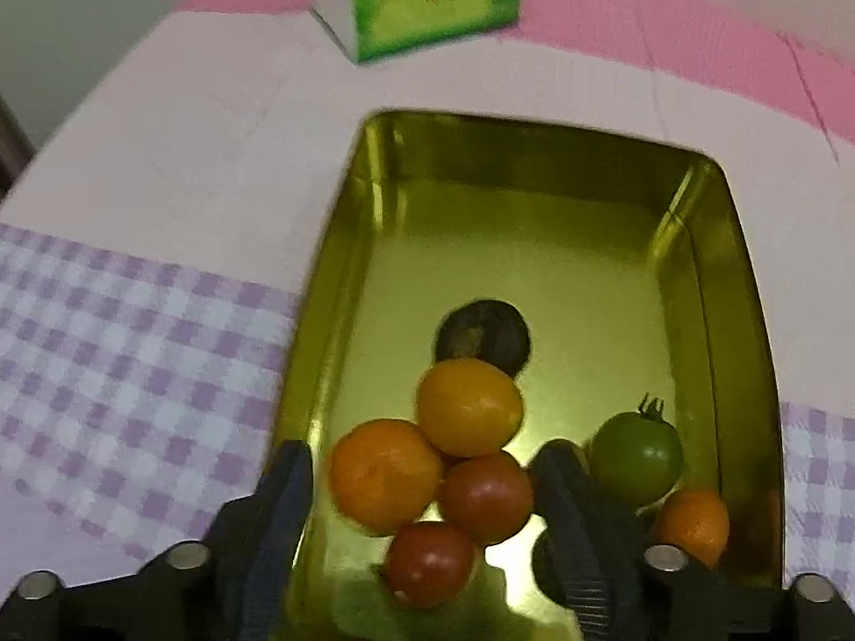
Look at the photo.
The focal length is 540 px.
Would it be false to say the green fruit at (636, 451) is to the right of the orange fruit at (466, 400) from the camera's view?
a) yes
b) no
b
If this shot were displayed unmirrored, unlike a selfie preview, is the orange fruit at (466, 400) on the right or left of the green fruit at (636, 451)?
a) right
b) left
b
